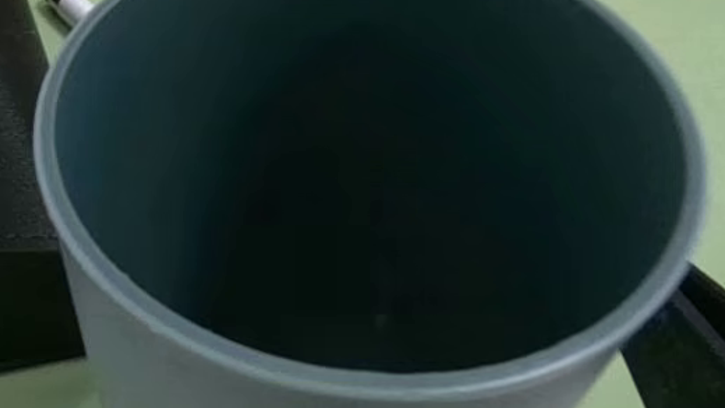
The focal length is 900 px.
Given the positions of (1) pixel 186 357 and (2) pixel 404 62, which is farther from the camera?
(2) pixel 404 62

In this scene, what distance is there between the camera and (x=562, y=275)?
0.134 metres

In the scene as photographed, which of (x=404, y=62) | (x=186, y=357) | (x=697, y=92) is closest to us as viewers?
(x=186, y=357)

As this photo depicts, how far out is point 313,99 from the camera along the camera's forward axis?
0.461 ft

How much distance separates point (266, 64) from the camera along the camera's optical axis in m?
0.134

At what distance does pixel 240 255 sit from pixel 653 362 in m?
0.071

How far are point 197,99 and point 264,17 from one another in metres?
0.015

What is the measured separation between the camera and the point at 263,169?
0.146m

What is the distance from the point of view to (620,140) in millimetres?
121

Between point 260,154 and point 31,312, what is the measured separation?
0.231ft

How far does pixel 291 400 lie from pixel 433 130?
7.2cm

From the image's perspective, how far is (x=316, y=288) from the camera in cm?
16.5

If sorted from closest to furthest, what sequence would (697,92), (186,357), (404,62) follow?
(186,357) < (404,62) < (697,92)

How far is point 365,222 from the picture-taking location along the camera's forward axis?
6.12 inches

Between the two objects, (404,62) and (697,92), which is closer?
(404,62)

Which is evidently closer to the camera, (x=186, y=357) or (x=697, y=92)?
(x=186, y=357)

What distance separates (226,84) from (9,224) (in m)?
0.066

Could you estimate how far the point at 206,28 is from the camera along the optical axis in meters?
0.125

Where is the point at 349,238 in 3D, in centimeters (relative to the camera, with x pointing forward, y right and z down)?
(15.7, -0.3, 0.6)

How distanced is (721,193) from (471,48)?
0.146 metres

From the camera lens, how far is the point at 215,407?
0.086m

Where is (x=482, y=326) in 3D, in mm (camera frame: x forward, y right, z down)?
(153, 19, 20)

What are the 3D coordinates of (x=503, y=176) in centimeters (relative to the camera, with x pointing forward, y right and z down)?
(14.2, 2.0, -0.4)
